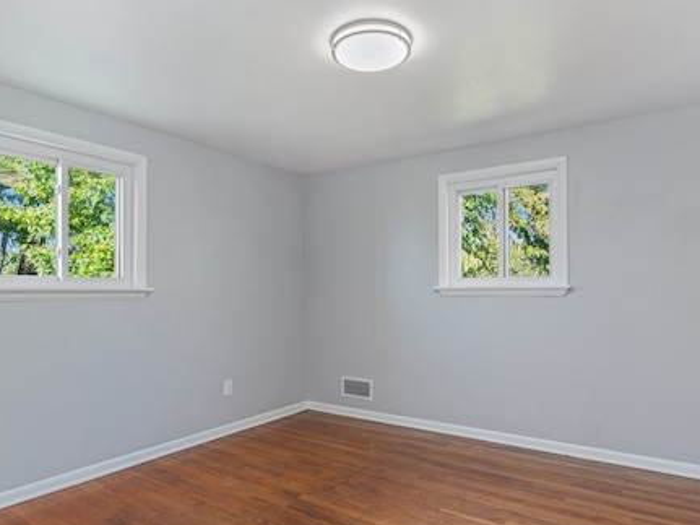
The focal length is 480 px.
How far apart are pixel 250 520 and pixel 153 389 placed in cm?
141

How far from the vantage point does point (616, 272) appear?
3265 millimetres

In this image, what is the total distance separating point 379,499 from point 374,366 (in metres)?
1.77

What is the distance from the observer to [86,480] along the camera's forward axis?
291 centimetres

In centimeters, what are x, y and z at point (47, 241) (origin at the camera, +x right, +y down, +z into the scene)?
(-186, -12, 295)

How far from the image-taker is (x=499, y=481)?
288cm

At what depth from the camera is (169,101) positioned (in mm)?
2996

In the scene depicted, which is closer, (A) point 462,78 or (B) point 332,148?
(A) point 462,78

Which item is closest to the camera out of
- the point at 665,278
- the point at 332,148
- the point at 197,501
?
the point at 197,501

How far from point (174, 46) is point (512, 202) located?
2643 mm

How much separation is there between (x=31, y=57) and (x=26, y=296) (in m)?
1.27

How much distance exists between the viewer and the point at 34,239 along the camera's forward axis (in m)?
2.89

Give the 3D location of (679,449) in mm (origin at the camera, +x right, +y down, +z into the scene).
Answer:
(2107, 1198, 2984)

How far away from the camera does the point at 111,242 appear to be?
130 inches

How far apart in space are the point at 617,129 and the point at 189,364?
3512 mm

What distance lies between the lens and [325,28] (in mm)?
2193

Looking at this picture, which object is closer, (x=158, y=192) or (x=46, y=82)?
(x=46, y=82)

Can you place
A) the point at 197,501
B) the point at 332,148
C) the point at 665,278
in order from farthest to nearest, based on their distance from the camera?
1. the point at 332,148
2. the point at 665,278
3. the point at 197,501

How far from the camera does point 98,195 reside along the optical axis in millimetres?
3246

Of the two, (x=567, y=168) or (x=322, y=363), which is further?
(x=322, y=363)

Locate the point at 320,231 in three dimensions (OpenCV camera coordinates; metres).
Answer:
(-0.29, -0.30, 4.79)

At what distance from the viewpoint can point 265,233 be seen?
4427 millimetres

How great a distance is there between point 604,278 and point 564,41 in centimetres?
169
